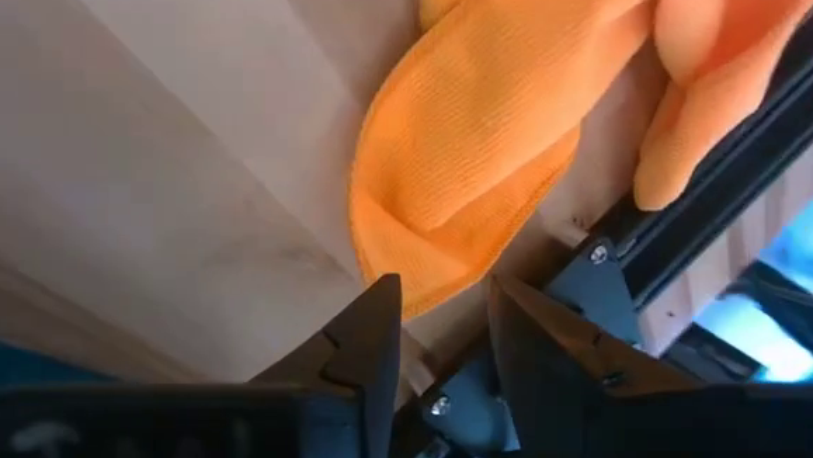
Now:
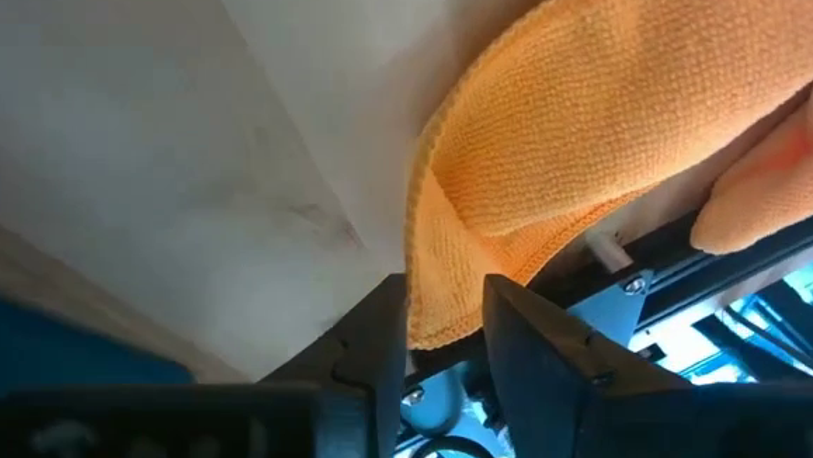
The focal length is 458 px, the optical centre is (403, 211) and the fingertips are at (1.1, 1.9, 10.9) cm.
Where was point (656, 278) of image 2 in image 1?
[622, 248]
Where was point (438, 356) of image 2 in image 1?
[450, 361]
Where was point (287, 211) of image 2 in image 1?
[280, 258]
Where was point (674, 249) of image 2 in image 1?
[624, 215]
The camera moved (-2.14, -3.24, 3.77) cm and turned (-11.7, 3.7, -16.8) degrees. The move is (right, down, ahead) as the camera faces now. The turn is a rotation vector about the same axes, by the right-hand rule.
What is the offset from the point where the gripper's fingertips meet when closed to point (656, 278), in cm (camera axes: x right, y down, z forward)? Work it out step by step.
In image 1: (622, 248)
Lens distortion: small
Corrected for the turn = (622, 248) rotated by (11.7, -3.7, 16.8) degrees = (579, 211)
Shift in x = 579 − 656 = -77 px
Pixels from centre = 579 − 403 = 176 px
Depth = (focal length × move right − pixels from centre × move ahead) / shift = (458 × (-2.14) − 176 × 3.77) / (-77) = (-980.12 − 663.52) / (-77) = -1643.64 / (-77) = 21.3 cm
Right of the camera ≈ 11.9 cm
Down from the camera ≈ 3.2 cm
Offset = (right, down, depth) − fingertips = (11.9, 3.2, 21.3) − (1.1, 1.9, 10.9) = (10.8, 1.3, 10.4) cm
If I closed now, would that point be between the fingertips? no
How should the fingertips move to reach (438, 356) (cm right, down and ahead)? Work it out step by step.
In image 1: (450, 361)
Lens distortion: small
Corrected for the turn = (450, 361) rotated by (11.7, -3.7, 16.8) degrees = (389, 266)
Shift in y = 266 − 356 = -90 px
Pixels from centre = 266 − 211 = 55 px
Depth = (focal length × move down − pixels from centre × move ahead) / shift = (458 × (-3.24) − 55 × 3.77) / (-90) = (-1483.92 − 207.35) / (-90) = -1691.27 / (-90) = 18.8 cm
Right of the camera = (x − centre x) × depth / focal length = (438 − 403) × 18.8 / 458 = 1.4 cm
Down from the camera = (y − centre y) × depth / focal length = (356 − 211) × 18.8 / 458 = 6.0 cm
Offset = (right, down, depth) − fingertips = (1.4, 6.0, 18.8) − (1.1, 1.9, 10.9) = (0.3, 4.1, 7.9) cm
If I closed now, would that point be between the fingertips? no
